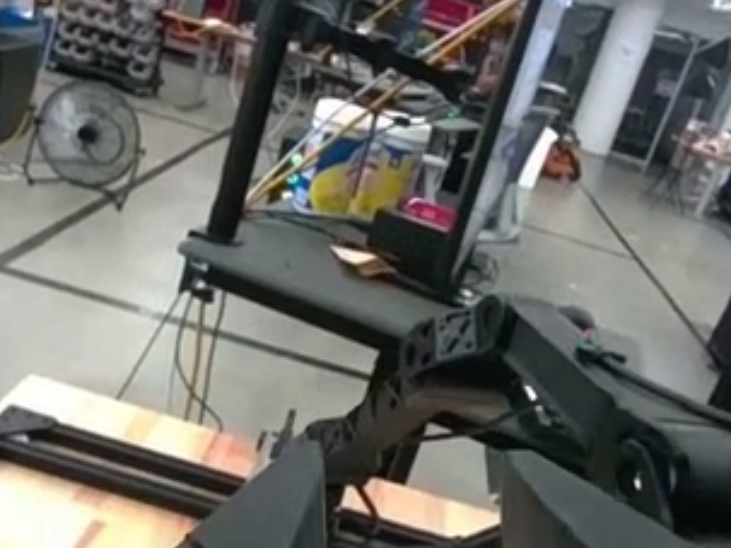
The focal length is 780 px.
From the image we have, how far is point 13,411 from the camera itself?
874 millimetres

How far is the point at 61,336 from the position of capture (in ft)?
8.873

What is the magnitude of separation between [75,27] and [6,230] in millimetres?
2226

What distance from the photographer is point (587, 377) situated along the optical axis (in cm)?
43.1

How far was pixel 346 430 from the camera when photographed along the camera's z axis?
0.743 m

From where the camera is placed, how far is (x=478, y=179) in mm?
1107

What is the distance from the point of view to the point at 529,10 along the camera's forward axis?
3.219 ft

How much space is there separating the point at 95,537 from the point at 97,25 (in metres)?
4.945

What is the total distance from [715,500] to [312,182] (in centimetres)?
116.3

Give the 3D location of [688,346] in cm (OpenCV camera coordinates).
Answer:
(173.7, 39.3, 420.4)

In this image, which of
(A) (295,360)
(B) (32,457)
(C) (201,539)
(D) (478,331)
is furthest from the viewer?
(A) (295,360)

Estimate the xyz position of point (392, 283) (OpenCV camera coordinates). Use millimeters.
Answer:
(42, 18, 1277)

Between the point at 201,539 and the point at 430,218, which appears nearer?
the point at 201,539

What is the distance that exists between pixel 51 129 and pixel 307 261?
3.450 meters

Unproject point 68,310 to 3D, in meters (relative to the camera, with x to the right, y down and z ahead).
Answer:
(-1.111, 0.137, 2.899)

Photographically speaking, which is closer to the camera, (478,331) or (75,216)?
(478,331)

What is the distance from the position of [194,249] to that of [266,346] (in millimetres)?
1919

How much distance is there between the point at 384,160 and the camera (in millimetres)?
1480

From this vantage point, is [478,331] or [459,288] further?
[459,288]

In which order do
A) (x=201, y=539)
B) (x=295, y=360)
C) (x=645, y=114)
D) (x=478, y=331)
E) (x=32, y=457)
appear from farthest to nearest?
(x=645, y=114), (x=295, y=360), (x=32, y=457), (x=478, y=331), (x=201, y=539)

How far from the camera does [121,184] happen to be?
4288 mm

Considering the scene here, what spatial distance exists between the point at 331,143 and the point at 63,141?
128.82 inches

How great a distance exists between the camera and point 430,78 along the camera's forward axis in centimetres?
129.8
